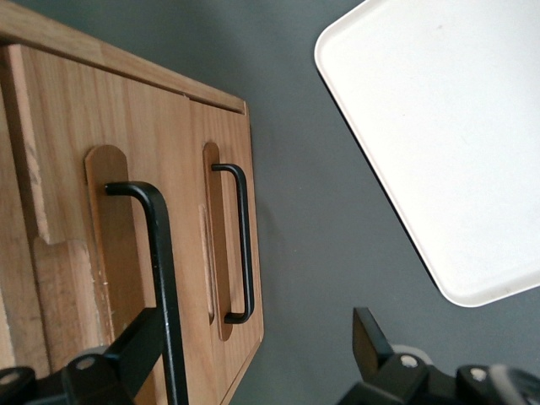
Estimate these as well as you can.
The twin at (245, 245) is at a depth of 32.9 cm.
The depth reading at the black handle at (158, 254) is 18.3 cm.
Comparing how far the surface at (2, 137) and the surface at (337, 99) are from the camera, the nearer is the surface at (2, 137).
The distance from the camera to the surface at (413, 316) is 42.7 cm.
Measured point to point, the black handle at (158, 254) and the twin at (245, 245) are 15.1 cm apart.
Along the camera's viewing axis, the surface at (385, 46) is 38.2 cm out.
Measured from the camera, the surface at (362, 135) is 40.3 cm away.
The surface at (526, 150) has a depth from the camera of 36.0 cm.
